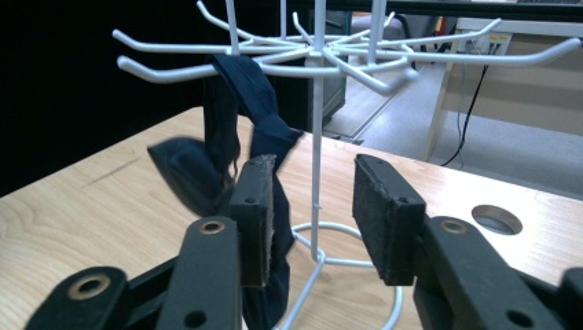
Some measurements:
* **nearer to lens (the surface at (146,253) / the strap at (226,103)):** The strap at (226,103)
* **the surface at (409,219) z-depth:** 7.4 centimetres
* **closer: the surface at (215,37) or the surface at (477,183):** The surface at (477,183)
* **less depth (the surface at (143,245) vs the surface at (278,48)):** The surface at (278,48)
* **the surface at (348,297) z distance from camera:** 25.9 centimetres
